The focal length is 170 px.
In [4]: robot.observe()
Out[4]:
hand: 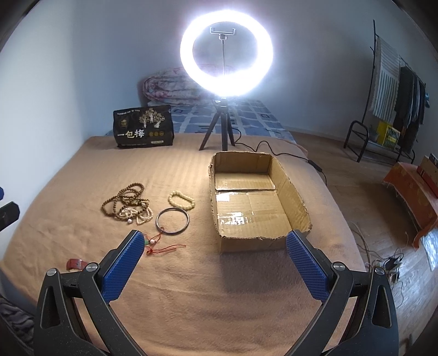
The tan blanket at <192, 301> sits 21.1 centimetres from the camera.
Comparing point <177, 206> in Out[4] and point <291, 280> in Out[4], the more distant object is point <177, 206> in Out[4].
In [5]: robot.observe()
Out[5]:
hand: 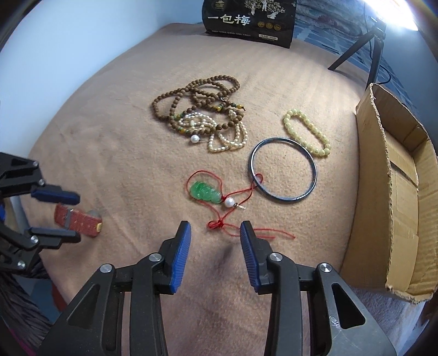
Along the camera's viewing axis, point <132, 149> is 18.4 centimetres out.
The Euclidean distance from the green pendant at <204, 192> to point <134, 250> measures 8.8 centimetres.
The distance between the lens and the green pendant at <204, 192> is 15.3 centimetres.
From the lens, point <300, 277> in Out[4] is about 23.7 centimetres away.
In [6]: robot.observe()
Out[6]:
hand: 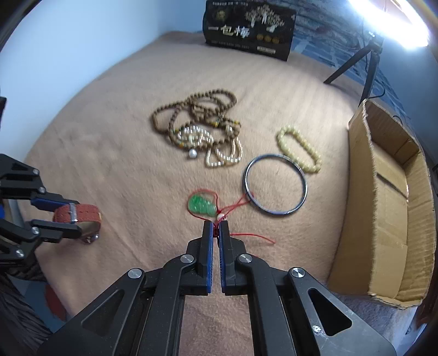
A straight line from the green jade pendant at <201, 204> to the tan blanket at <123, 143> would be 14.5 centimetres long.
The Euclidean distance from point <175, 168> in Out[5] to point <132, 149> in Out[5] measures 6.8 centimetres.
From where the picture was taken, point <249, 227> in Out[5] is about 10.9 centimetres away.
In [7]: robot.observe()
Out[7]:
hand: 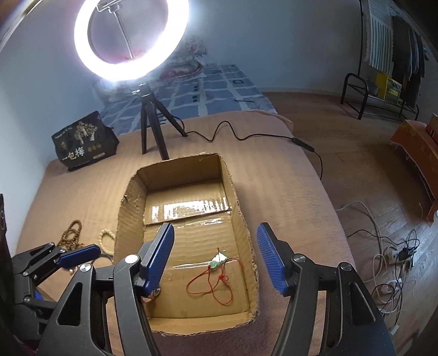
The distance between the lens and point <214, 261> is 22.0 centimetres.
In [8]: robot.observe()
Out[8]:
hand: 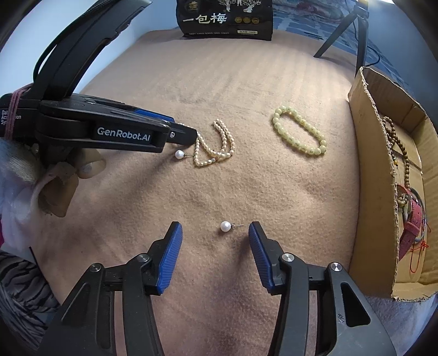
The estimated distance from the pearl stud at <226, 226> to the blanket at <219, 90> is 17.4 centimetres.
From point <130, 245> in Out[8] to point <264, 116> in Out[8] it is 19.5 centimetres.
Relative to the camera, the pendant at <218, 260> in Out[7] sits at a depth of 22.1 centimetres.
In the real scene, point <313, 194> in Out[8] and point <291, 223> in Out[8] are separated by 3.4 centimetres, point to point.
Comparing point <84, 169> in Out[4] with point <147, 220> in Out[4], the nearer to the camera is point <147, 220> in Out[4].
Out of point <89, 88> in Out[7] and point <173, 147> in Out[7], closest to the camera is point <173, 147> in Out[7].
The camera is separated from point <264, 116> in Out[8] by 17.4 centimetres.
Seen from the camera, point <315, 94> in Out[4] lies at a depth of 143.7 centimetres.
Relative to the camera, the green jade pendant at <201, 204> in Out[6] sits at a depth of 16.2 centimetres.
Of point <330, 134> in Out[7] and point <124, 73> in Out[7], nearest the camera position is point <124, 73> in Out[7].
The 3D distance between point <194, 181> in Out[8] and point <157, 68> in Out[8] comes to 27.1 centimetres.
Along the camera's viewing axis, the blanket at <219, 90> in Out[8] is 20.3 centimetres out.
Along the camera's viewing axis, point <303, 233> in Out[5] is 12.8 centimetres out.
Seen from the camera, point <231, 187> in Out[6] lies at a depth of 16.9 centimetres.
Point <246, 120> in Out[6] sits 21.2 centimetres from the camera.
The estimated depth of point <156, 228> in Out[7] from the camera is 27.2 centimetres.
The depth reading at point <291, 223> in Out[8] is 12.6 centimetres.
